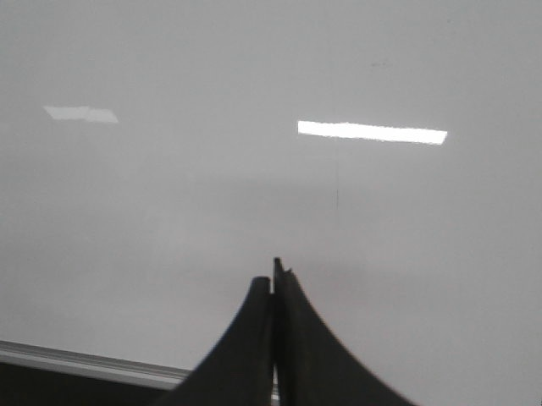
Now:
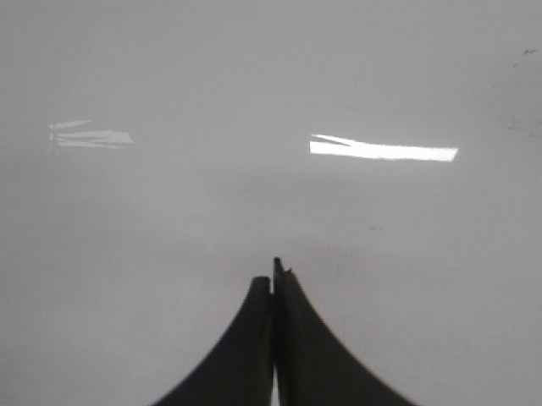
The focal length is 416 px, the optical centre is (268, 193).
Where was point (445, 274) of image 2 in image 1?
[456, 112]
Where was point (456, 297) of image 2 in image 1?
[467, 139]
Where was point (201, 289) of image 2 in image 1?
[173, 142]
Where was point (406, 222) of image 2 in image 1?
[413, 54]
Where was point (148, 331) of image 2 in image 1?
[113, 193]
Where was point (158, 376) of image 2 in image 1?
[124, 244]
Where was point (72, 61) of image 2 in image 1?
out of view
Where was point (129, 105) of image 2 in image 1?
out of view
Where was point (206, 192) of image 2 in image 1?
[180, 27]
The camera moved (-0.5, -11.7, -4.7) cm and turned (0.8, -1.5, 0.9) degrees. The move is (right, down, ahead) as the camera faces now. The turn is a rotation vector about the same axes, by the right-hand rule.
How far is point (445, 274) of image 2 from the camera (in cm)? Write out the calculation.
In image 1: (456, 112)
Lens distortion: small
Without the rotation = (456, 112) rotated by (-0.8, 1.5, -0.9) degrees = (467, 114)
Shift in y = 114 - 274 = -160 px
Pixels from centre = 114 - 193 = -79 px
Depth = (focal length * move down - pixels from centre * move ahead) / shift = (416 * (-11.7) - (-79) * (-4.7)) / (-160) = (-4867.2 - 371.3) / (-160) = -5238.5 / (-160) = 32.7 cm
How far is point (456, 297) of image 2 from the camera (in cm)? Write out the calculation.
In image 1: (467, 139)
Lens distortion: small
Without the rotation = (467, 139) rotated by (-0.8, 1.5, -0.9) degrees = (479, 141)
Shift in y = 141 - 297 = -156 px
Pixels from centre = 141 - 193 = -52 px
Depth = (focal length * move down - pixels from centre * move ahead) / shift = (416 * (-11.7) - (-52) * (-4.7)) / (-156) = (-4867.2 - 244.4) / (-156) = -5111.6 / (-156) = 32.8 cm
